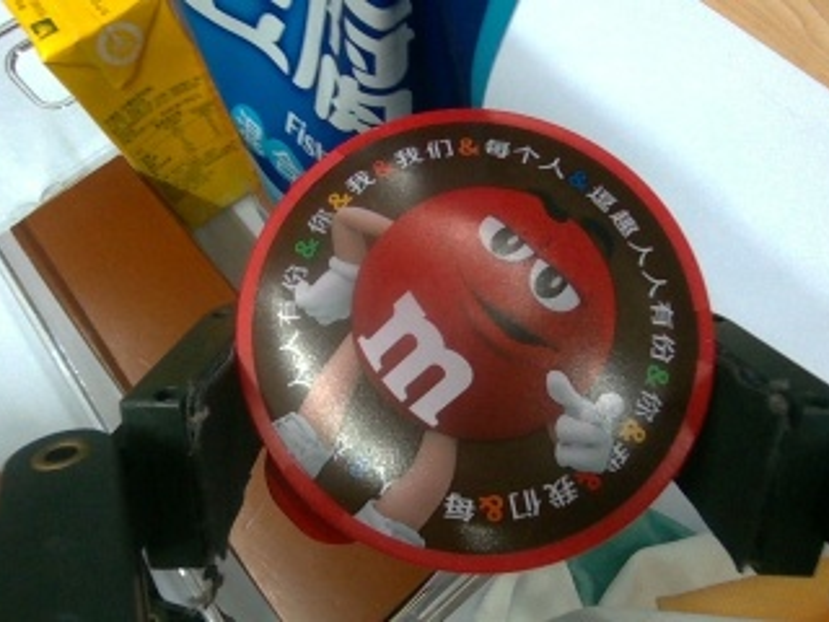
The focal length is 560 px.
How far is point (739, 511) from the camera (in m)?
0.074
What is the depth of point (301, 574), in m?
0.157
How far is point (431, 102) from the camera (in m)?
0.115
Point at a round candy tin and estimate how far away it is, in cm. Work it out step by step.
Location: (475, 340)
Edges: (239, 340), (713, 340)
Span in the image = 713 − 239 = 474 px
Real span ≈ 6.7 cm
Distance = focal length × real span / span in the image = 560 × 6.7 / 474 = 7.9 cm
